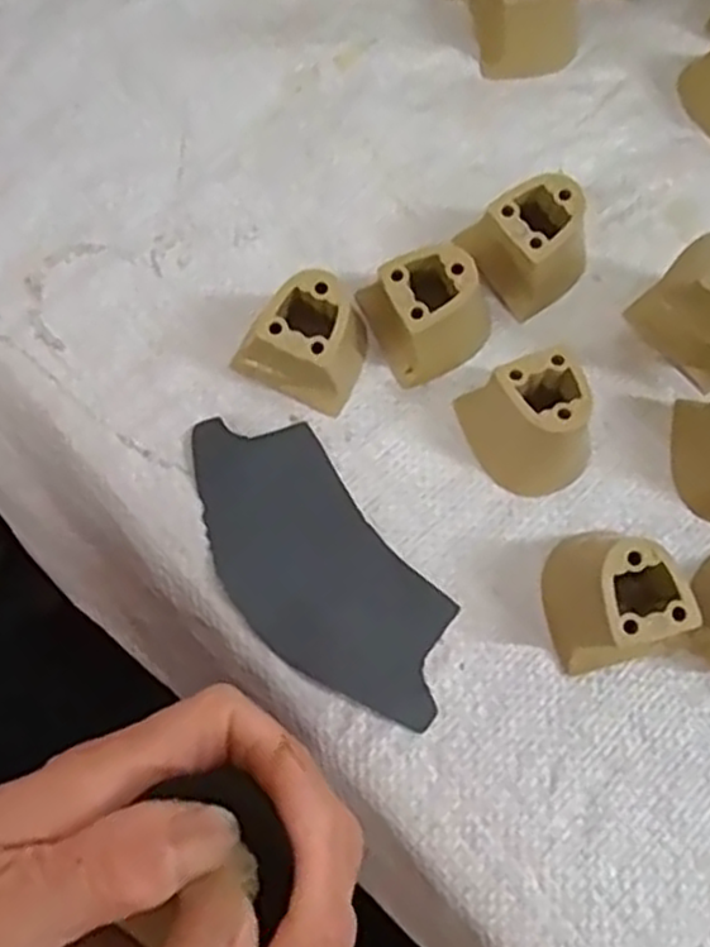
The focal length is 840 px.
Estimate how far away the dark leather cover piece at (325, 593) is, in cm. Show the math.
Opposite edges: (194, 427), (434, 720)
Actual size: about 13.1 cm
Size in pixels = sqrt((434 - 194)^2 + (720 - 427)^2) = 379 px
Depth = focal length * actual size / size in pixels = 840 * 13.1 / 379 = 29.0 cm
